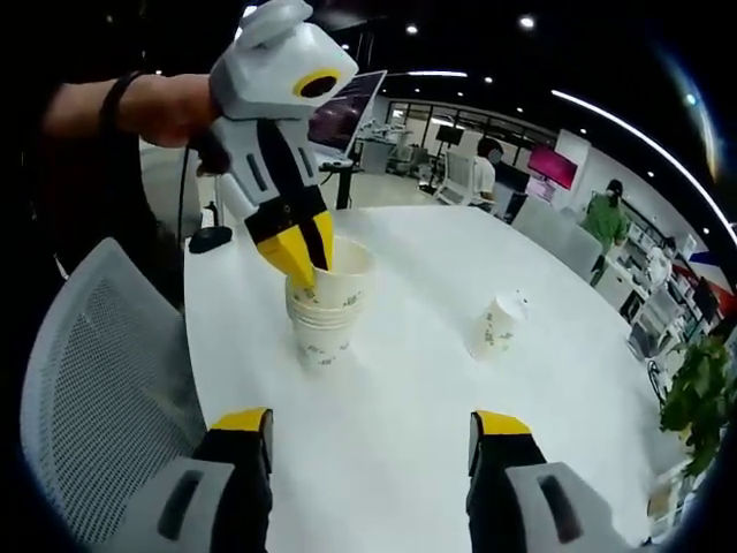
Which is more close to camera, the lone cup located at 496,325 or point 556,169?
The nearer one is the lone cup located at 496,325.
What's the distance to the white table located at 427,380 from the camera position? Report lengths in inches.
The depth is 10.9 inches.
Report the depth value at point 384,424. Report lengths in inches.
Somewhere near 8.9 inches.
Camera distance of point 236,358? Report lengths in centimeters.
Approximately 24.8 centimeters.
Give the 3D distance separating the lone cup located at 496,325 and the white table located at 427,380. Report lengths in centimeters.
Roughly 11.6 centimeters.
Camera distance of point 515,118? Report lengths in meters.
Close to 3.249 meters.
